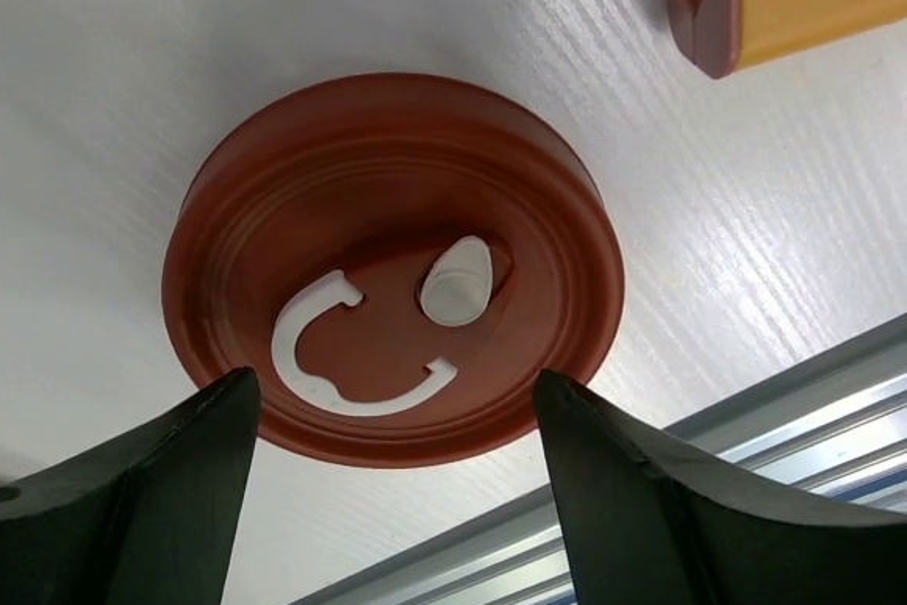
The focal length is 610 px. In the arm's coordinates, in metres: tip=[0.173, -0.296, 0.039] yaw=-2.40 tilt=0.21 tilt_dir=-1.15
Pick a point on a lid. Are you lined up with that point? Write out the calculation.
Lid: at (394, 244)
Going straight down, the gripper lands at: (398, 352)
Offset right in the image ≈ -0.001 m
Offset up in the image ≈ 0.032 m
Image right, in the arm's axes = (cos(yaw), sin(yaw)) = (cos(-2.40), sin(-2.40)) = (-0.737, -0.675)
Image up, in the arm's axes = (-sin(yaw), cos(yaw)) = (0.675, -0.737)
Move = offset right * image right + offset up * image up = -0.001 * (-0.737, -0.675) + 0.032 * (0.675, -0.737) = (0.022, -0.023) m
New position = tip + move = (0.173, -0.296) + (0.022, -0.023) = (0.195, -0.319) m
Distance to move = sqrt(0.022^2 + (-0.023)^2) = 0.032 m
Lined up (within 0.02 m)? 0.032 >= 0.02, so no
